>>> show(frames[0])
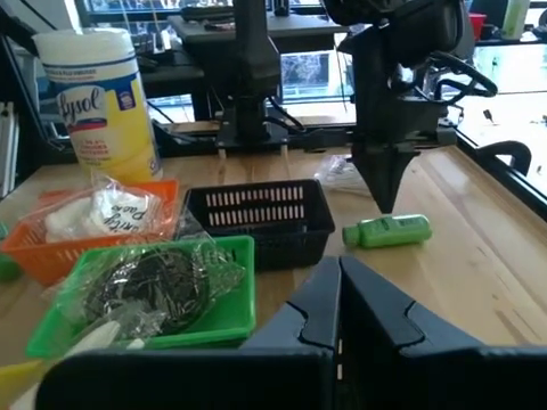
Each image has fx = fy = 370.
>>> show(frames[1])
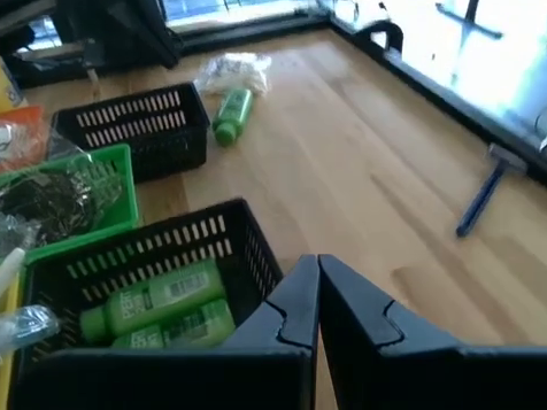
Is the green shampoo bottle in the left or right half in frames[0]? right
